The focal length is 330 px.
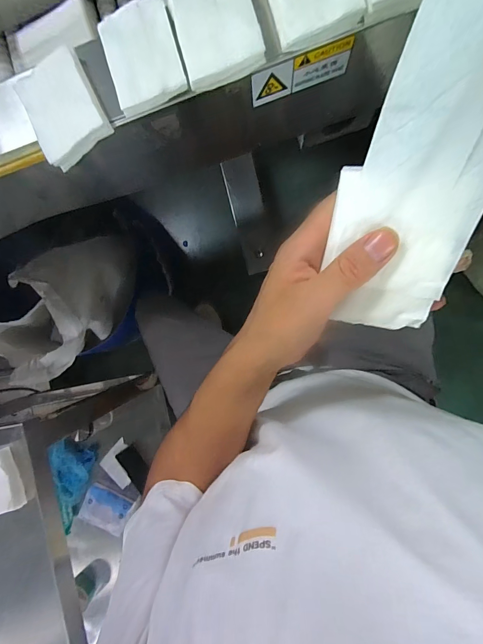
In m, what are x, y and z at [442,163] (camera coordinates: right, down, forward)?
(0.109, -0.087, 0.203)

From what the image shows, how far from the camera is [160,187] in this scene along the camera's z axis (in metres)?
1.173

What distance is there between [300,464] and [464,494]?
0.100 metres

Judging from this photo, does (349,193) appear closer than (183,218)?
Yes

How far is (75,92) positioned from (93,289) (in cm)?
43.9

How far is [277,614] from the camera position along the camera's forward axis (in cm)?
16.7

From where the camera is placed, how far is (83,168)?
789mm

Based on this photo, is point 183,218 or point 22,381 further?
point 183,218

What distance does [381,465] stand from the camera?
24.4 cm

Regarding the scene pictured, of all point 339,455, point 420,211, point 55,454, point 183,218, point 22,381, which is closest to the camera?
point 420,211

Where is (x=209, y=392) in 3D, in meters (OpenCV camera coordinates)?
(-0.033, 0.067, 0.309)

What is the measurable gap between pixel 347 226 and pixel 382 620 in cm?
21.3

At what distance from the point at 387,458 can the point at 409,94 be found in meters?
0.227

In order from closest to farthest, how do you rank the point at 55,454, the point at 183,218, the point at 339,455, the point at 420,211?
the point at 420,211, the point at 339,455, the point at 55,454, the point at 183,218

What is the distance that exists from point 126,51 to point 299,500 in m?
0.434

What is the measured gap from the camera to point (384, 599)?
0.532 ft

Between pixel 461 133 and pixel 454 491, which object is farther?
pixel 454 491

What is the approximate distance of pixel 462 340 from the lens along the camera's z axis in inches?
59.52

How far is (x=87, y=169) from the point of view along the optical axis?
80.4 cm

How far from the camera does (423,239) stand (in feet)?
0.726

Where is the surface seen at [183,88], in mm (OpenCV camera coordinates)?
(-60, -230, 338)

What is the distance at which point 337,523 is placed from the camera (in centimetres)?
20.3

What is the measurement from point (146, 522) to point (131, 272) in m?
0.713
